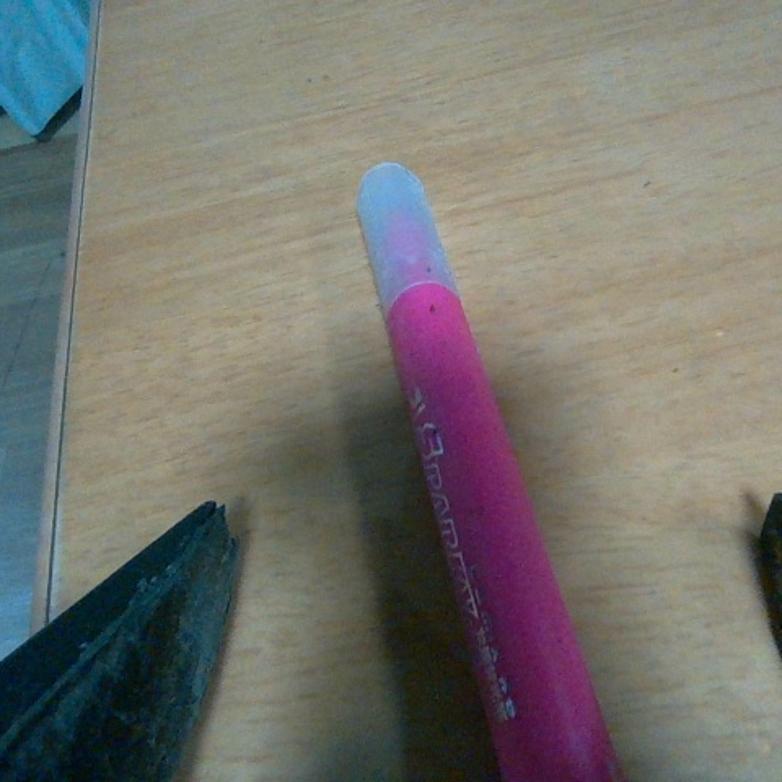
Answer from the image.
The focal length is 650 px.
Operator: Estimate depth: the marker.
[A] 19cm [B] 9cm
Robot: B
